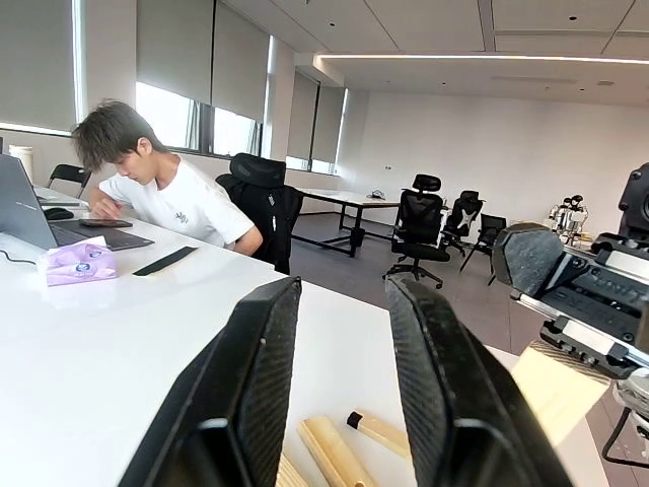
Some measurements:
Taking depth into account, what's the distance between the surface at [364, 420] and the surface at [598, 274]?
[a] 28.3 centimetres [b] 56.5 centimetres
a
Straight-line distance, the surface at [123, 118] to the surface at [192, 288]?
[a] 63.5 centimetres [b] 104.0 centimetres [c] 23.7 centimetres [d] 38.8 centimetres
a
How far back from the surface at [192, 288] is the surface at [133, 163] along the optical axis?
[a] 53.7 centimetres [b] 92.2 centimetres [c] 31.3 centimetres [d] 158.4 centimetres
c
